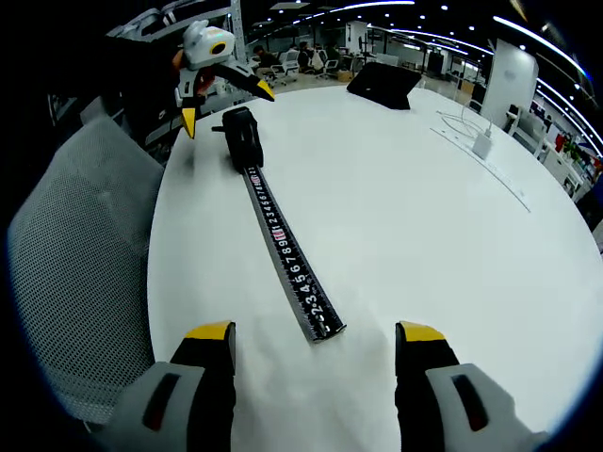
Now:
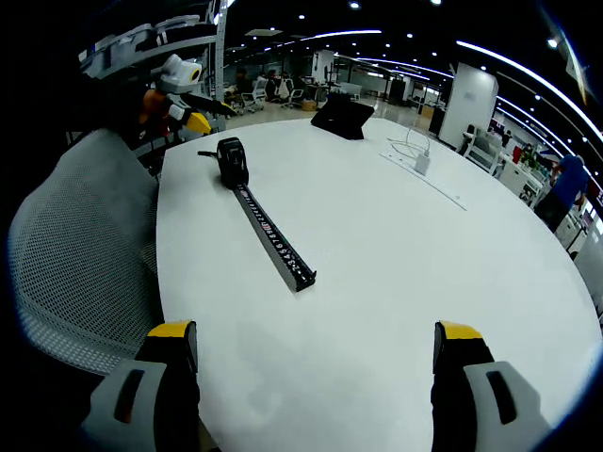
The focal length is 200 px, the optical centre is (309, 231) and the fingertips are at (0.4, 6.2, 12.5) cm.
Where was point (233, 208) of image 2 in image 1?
[241, 196]
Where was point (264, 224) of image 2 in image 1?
[270, 216]
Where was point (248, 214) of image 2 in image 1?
[254, 204]
